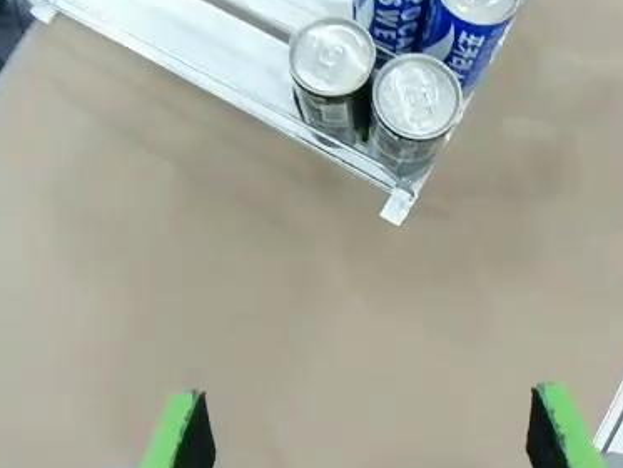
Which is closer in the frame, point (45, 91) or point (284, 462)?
point (284, 462)

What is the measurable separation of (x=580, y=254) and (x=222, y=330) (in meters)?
0.286

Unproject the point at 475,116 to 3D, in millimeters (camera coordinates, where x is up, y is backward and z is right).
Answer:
(94, -462, 130)

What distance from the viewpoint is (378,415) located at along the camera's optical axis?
0.439m

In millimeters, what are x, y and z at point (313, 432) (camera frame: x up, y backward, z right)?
(-150, -440, -1)

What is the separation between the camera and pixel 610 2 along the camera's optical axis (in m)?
0.468

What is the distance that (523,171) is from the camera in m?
0.454

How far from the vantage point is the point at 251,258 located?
458mm

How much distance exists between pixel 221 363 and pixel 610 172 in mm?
347

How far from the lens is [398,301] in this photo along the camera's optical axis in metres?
0.449

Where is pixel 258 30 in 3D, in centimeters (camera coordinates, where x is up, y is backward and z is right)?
(16.5, -47.2, -4.6)

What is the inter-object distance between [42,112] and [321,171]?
0.820 feet

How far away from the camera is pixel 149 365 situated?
453 millimetres

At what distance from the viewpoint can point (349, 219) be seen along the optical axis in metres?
0.458

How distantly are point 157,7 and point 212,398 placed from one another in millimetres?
324

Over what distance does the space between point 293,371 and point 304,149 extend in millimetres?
171

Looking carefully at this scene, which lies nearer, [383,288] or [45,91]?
[383,288]

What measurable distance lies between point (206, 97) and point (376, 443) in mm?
302

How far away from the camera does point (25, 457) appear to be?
44.8 centimetres

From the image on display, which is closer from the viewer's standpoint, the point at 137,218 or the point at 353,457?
the point at 353,457

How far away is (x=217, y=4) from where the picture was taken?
0.481 m
